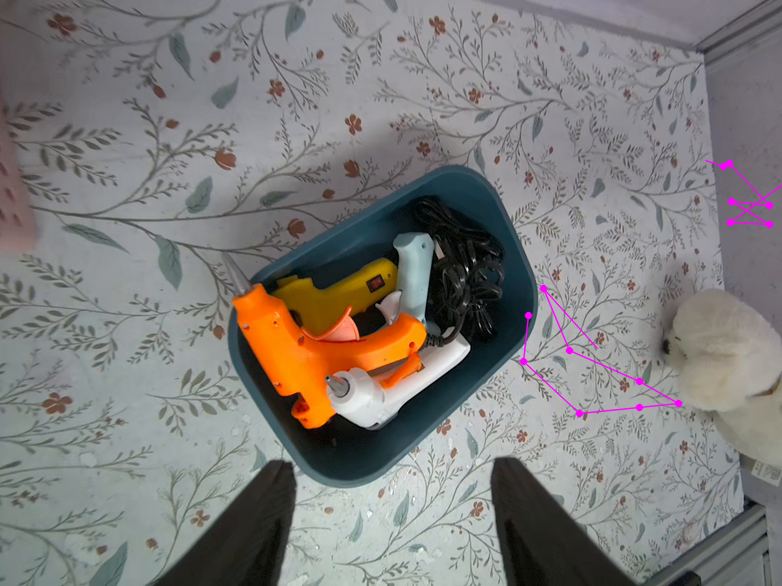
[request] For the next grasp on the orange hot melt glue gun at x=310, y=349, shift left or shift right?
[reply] Left for the orange hot melt glue gun at x=310, y=349.
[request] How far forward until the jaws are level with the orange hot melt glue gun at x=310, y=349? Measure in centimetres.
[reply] 11.2 centimeters or so.
